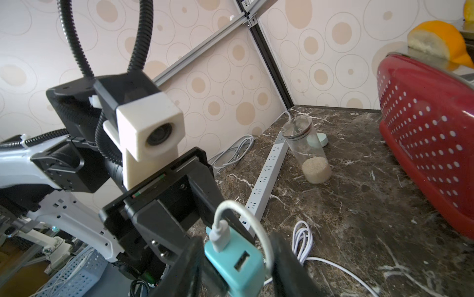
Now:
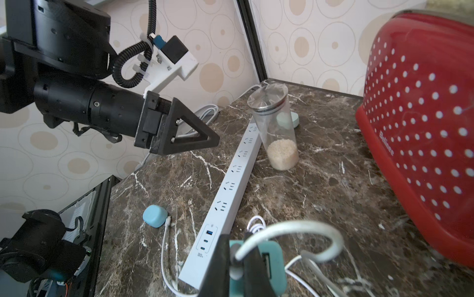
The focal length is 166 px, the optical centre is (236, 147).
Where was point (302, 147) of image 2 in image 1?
[333, 162]
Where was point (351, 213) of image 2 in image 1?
[385, 213]
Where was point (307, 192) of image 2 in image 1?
[342, 200]
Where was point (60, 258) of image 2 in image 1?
[152, 263]
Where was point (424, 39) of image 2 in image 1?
[405, 75]
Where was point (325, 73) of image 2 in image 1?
[347, 95]
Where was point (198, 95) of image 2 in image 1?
[235, 129]
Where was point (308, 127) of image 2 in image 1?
[337, 144]
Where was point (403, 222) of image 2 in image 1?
[433, 216]
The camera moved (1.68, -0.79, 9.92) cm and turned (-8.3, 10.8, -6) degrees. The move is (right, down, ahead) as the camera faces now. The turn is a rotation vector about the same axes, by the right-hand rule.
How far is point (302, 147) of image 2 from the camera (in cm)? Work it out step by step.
Same point in image 1: (333, 162)
Lens distortion: small
Without the rotation = (333, 162) rotated by (8.3, -10.8, 6) degrees = (294, 145)
Parallax in x = 294 − 302 = -8 px, too small to triangulate
Depth ≈ 37.8 cm
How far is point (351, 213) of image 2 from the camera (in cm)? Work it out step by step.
Same point in image 1: (385, 213)
Lens distortion: small, but non-square pixels can throw off triangulation
Depth ≈ 25.4 cm
